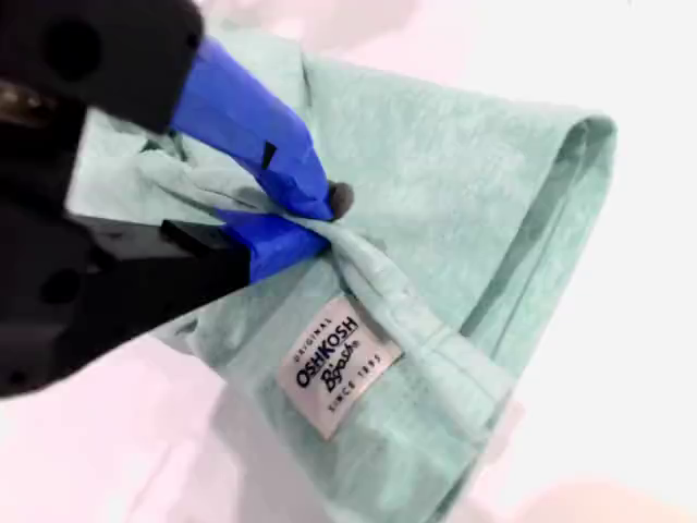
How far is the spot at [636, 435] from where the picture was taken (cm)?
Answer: Looks like 6.9 centimetres.
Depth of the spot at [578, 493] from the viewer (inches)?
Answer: I'd say 2.8 inches.
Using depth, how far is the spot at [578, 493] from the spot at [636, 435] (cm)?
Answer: 1.4 centimetres
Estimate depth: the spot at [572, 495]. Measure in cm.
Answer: Maybe 7.2 centimetres.
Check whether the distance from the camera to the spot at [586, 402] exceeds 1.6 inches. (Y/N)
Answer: Y
